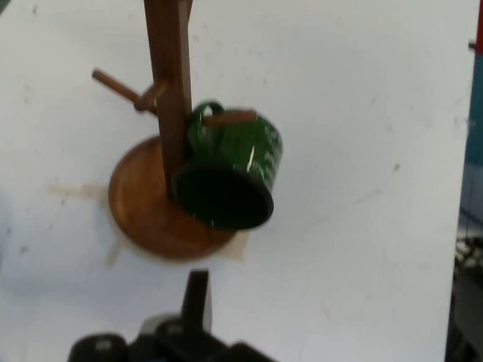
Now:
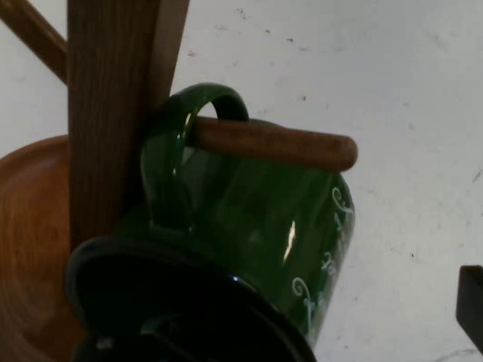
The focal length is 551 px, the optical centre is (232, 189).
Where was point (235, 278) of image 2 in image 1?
[234, 166]
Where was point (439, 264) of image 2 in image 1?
[355, 153]
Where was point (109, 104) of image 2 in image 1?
[173, 120]
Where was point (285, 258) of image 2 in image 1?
[251, 159]
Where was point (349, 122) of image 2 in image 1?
[294, 89]
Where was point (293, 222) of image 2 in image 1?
[253, 146]
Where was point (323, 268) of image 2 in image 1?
[265, 158]
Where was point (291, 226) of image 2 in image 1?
[252, 147]
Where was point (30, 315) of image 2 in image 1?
[157, 221]
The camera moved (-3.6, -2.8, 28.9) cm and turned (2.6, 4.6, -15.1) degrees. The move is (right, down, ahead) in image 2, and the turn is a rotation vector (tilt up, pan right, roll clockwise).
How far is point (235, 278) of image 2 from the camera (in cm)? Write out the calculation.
Match in image 1: (234, 166)
Lens distortion: small
With the camera's turn undone = (234, 166) rotated by (-2.6, -4.6, 15.1) degrees = (193, 186)
Parallax in y = 186 − 278 = -92 px
Pixels from centre = 186 − 189 = -3 px
Depth = (focal length × move down − pixels from centre × move ahead) / parallax = (551 × (-2.8) − (-3) × 28.9) / (-92) = (-1542.8 − (-86.7)) / (-92) = -1456.1 / (-92) = 15.8 cm
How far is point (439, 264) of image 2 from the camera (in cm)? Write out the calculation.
Match in image 1: (355, 153)
Lens distortion: small
With the camera's turn undone = (355, 153) rotated by (-2.6, -4.6, 15.1) degrees = (311, 205)
Parallax in x = 311 − 439 = -128 px
Pixels from centre = 311 − 232 = 79 px
Depth = (focal length × move right − pixels from centre × move ahead) / parallax = (551 × (-3.6) − 79 × 28.9) / (-128) = (-1983.6 − 2283.1) / (-128) = -4266.7 / (-128) = 33.3 cm
